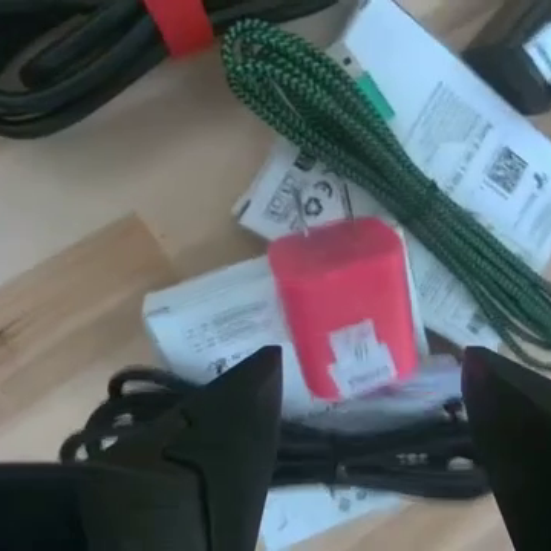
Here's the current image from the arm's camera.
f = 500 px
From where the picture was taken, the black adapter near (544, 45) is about 15.5 cm away.
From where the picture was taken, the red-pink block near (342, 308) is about 12.2 cm away.
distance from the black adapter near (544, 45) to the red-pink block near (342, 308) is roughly 10.8 cm
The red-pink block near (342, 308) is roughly 3.3 cm across.
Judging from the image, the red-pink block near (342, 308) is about 4.7 cm long.
